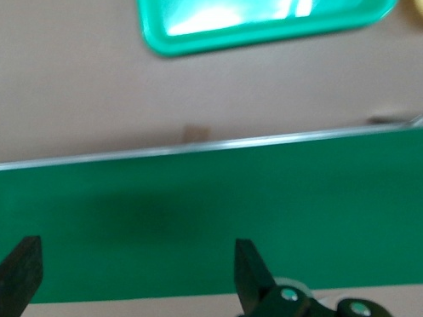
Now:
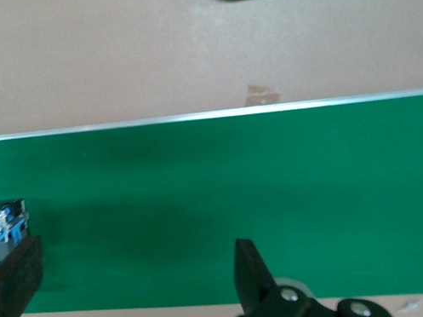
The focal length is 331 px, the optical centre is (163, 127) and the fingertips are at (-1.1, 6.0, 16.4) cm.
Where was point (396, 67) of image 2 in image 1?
[301, 111]
